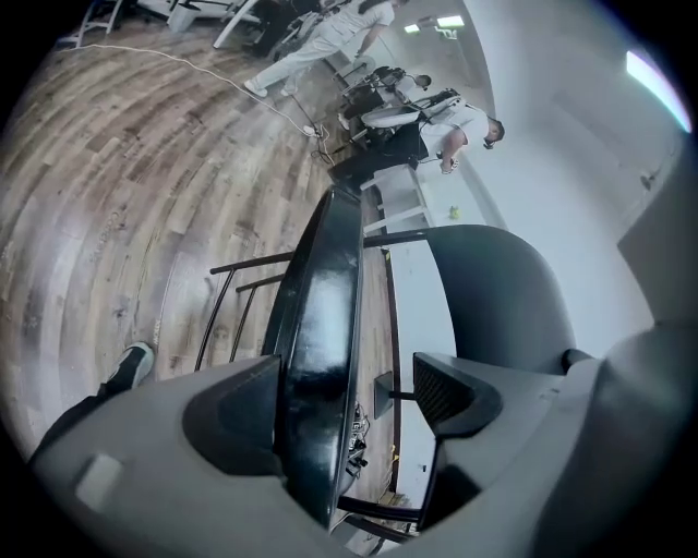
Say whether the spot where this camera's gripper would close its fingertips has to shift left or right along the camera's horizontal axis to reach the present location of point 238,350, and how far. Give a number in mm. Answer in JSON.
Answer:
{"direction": "left", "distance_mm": 486}

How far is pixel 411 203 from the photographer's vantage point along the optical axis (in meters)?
2.231

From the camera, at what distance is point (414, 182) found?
5.240 ft

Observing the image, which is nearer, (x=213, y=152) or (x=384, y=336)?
(x=213, y=152)

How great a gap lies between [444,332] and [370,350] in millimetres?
832

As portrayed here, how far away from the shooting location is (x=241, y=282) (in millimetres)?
697

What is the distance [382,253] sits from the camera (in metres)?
2.234

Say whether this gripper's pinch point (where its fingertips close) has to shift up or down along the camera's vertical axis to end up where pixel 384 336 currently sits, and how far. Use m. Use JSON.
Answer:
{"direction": "down", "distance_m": 0.615}

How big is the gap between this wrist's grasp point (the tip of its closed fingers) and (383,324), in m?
1.797

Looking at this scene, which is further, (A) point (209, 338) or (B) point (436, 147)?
(B) point (436, 147)

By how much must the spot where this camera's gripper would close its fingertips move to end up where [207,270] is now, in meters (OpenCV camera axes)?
(-0.600, -0.077, 0.467)

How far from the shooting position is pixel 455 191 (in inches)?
72.73

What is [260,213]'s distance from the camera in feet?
2.776

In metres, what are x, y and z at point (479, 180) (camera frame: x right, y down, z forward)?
(1.671, -1.223, 1.588)

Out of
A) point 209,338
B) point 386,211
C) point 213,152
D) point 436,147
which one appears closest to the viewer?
point 209,338

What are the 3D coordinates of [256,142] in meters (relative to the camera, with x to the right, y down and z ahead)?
(-0.637, -0.945, 0.880)

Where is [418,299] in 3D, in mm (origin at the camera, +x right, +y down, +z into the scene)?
(832, 269, 1848)

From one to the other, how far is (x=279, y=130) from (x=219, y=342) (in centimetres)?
162.1

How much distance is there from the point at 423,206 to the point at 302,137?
138.3 cm

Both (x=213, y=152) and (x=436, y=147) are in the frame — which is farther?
(x=436, y=147)

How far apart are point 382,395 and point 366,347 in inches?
21.86

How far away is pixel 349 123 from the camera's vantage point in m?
2.499

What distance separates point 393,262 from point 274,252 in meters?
1.659

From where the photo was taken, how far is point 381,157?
1.291 meters

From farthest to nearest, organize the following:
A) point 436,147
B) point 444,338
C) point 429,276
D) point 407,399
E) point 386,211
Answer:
point 386,211 > point 429,276 > point 444,338 > point 407,399 > point 436,147

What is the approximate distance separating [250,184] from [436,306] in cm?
199.9

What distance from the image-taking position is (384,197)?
2.563 m
